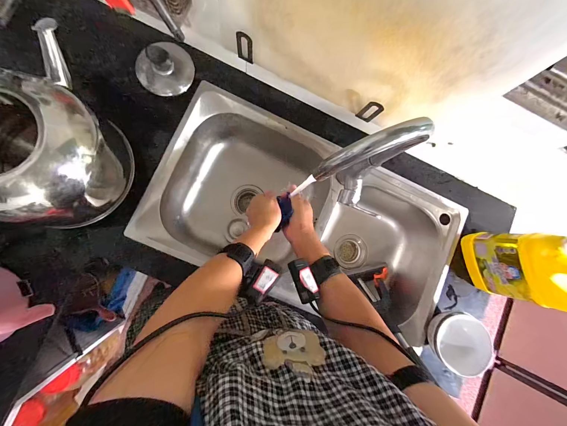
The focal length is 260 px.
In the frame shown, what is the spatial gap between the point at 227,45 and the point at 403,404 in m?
0.58

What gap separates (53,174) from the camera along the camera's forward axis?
1.284 ft

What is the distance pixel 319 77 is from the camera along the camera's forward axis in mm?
453

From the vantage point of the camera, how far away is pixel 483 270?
0.60 meters

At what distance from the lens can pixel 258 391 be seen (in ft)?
0.78

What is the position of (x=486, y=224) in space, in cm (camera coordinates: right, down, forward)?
(53.3, 3.1, 67.1)

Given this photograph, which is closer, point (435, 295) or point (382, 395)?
point (382, 395)

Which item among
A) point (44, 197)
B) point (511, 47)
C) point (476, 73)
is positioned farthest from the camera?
point (44, 197)

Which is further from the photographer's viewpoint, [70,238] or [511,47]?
[70,238]

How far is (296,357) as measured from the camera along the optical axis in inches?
11.56

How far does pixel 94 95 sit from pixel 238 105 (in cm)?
35.8

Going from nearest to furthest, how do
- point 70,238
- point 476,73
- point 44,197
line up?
point 476,73, point 44,197, point 70,238

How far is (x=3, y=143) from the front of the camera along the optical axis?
0.49 m

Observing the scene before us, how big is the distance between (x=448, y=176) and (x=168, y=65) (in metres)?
0.71

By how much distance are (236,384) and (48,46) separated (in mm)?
566

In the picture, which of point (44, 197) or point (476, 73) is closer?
point (476, 73)

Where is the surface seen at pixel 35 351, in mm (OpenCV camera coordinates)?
(-700, 391, 722)

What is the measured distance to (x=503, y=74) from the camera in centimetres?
34.0

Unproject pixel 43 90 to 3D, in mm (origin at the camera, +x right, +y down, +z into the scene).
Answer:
(-383, -196, 409)

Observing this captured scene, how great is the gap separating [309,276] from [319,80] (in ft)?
1.13

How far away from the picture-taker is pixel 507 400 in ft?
3.98

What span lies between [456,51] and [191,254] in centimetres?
60.3

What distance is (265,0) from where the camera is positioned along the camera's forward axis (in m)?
0.37
